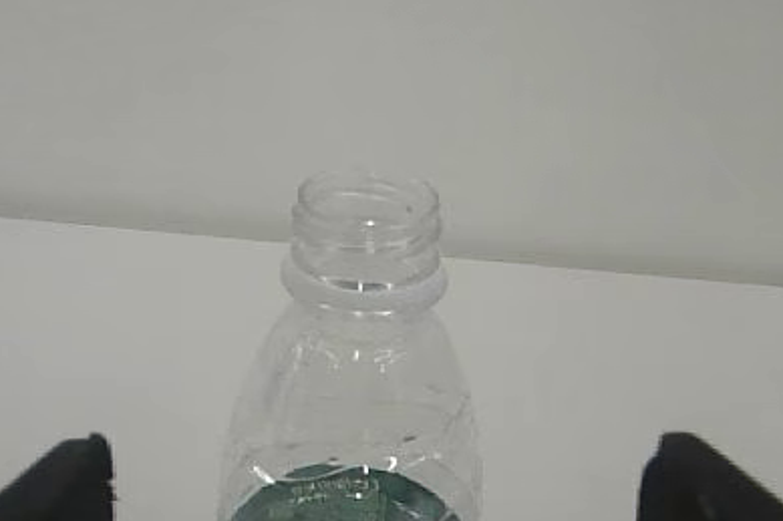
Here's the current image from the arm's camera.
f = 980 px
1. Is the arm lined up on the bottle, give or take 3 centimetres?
no
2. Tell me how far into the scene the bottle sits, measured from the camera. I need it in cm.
It's 21 centimetres away.
